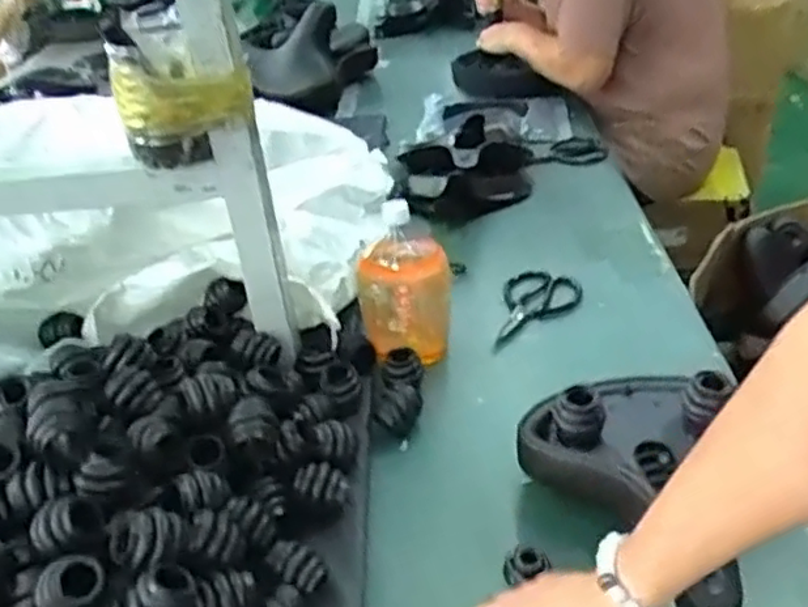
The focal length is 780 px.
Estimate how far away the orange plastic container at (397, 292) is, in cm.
93.4
